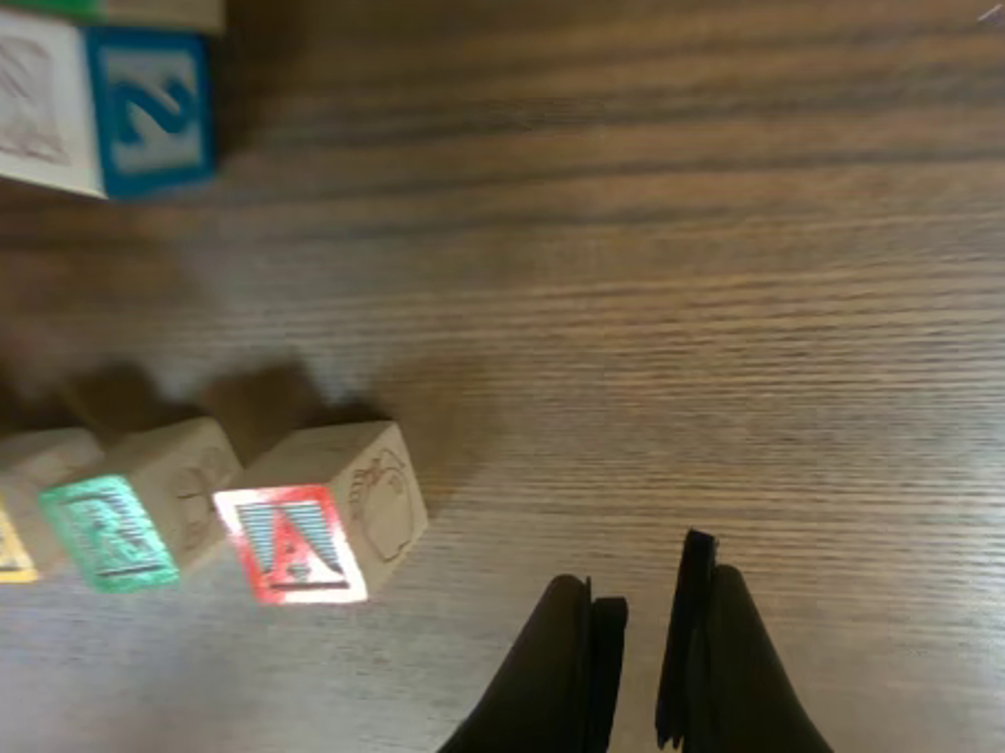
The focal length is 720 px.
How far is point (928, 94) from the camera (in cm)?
12.4
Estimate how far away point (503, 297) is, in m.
0.156
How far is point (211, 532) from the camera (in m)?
0.175
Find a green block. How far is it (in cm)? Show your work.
Position in the image: (100, 519)
Edge pixels: (80, 484), (139, 588)
Span in pixels = sqrt((139 - 80)**2 + (588 - 484)**2) = 120 px
Actual span ~ 2.8 cm
Depth = focal length * actual span / span in pixels = 720 * 2.8 / 120 = 16.8 cm
